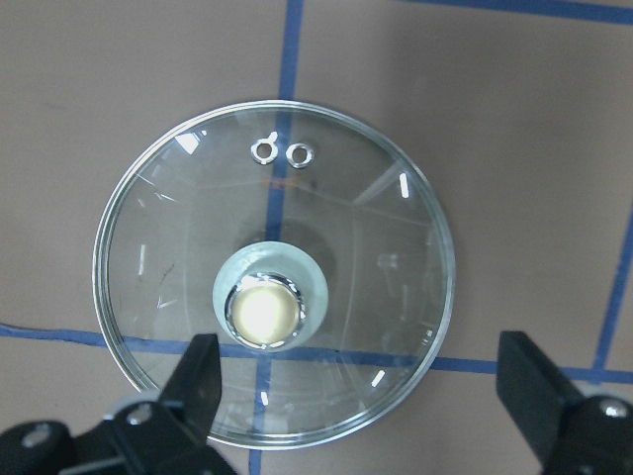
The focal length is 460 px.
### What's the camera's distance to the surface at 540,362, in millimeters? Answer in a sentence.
The range from the camera to the surface at 540,362 is 123 millimeters.

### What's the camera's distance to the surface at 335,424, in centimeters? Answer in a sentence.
Seen from the camera, the surface at 335,424 lies at a depth of 33.4 centimeters.

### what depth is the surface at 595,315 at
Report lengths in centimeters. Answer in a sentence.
From the viewpoint of this photo, the surface at 595,315 is 32.2 centimeters away.

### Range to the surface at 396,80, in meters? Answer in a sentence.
The estimated depth of the surface at 396,80 from the camera is 0.290 meters.

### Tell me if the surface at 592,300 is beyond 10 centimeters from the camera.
Yes

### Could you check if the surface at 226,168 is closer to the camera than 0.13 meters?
No

